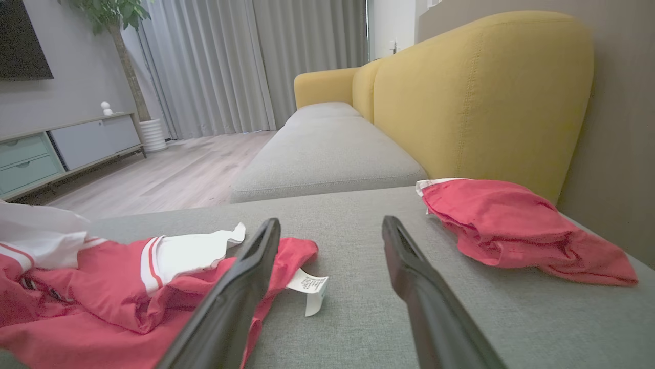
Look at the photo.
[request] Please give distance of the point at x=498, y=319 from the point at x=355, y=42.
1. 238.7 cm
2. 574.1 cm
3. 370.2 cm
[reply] 3
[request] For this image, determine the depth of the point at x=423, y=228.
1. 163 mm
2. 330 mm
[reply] 2
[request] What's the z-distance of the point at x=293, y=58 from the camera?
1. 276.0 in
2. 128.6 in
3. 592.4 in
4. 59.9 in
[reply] 2
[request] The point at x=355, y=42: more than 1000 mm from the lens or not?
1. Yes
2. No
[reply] 1
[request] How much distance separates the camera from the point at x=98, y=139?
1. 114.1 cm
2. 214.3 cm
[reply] 2
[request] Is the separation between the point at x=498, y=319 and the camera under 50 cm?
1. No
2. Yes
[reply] 2
